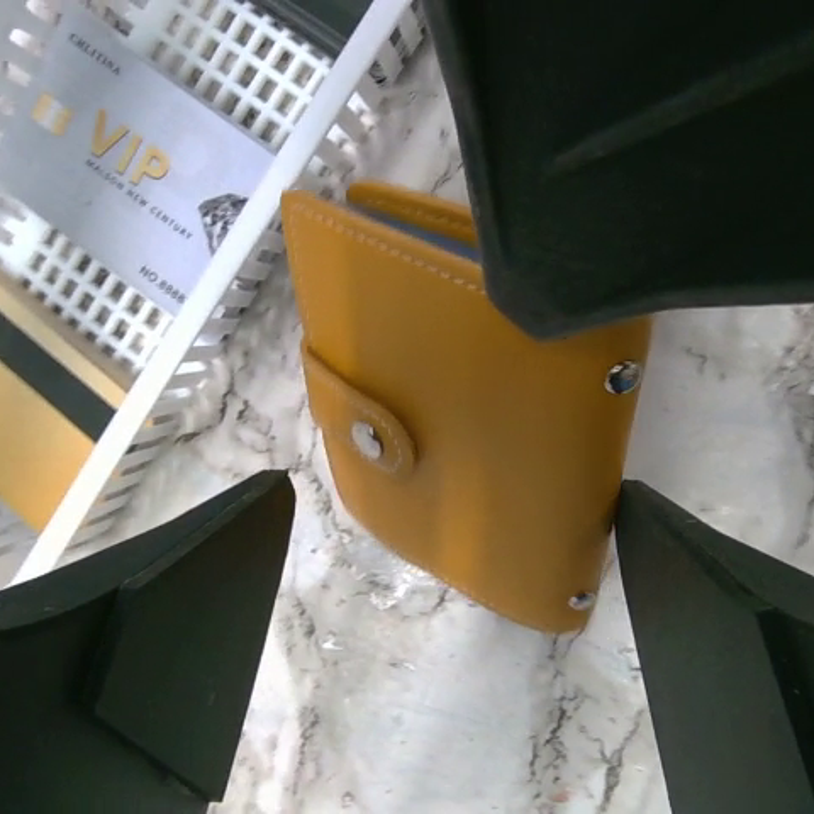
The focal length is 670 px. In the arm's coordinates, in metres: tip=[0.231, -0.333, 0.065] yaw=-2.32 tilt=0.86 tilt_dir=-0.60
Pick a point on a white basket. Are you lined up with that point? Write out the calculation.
White basket: pixel (224, 72)
Spot straight below the gripper: (451, 496)
Gap right in the picture ~ -0.078 m
Gap up in the picture ~ 0.122 m
Picture right, in the arm's axes = (cos(yaw), sin(yaw)) = (cos(-2.32), sin(-2.32)) = (-0.681, -0.732)
Picture up, in the arm's axes = (-sin(yaw), cos(yaw)) = (0.732, -0.681)
Move = gap right * picture right + gap up * picture up = -0.078 * (-0.681, -0.732) + 0.122 * (0.732, -0.681) = (0.142, -0.026) m
Target = tip + move = (0.231, -0.333) + (0.142, -0.026) = (0.373, -0.359) m
Distance to move = sqrt(0.142**2 + (-0.026)**2) = 0.144 m
Lined up (within 0.02 m)? 0.144 >= 0.02, so no
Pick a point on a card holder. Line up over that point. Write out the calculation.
Card holder: pixel (477, 436)
Spot straight below the gripper: (451, 496)
Gap right in the picture ~ 0.009 m
Gap up in the picture ~ 0.014 m
Picture right, in the arm's axes = (cos(yaw), sin(yaw)) = (cos(-2.32), sin(-2.32)) = (-0.681, -0.732)
Picture up, in the arm's axes = (-sin(yaw), cos(yaw)) = (0.732, -0.681)
Move = gap right * picture right + gap up * picture up = 0.009 * (-0.681, -0.732) + 0.014 * (0.732, -0.681) = (0.004, -0.016) m
Target = tip + move = (0.231, -0.333) + (0.004, -0.016) = (0.235, -0.349) m
Distance to move = sqrt(0.004**2 + (-0.016)**2) = 0.016 m
Lined up before the move (within 0.02 m)? 0.016 < 0.02, so yes
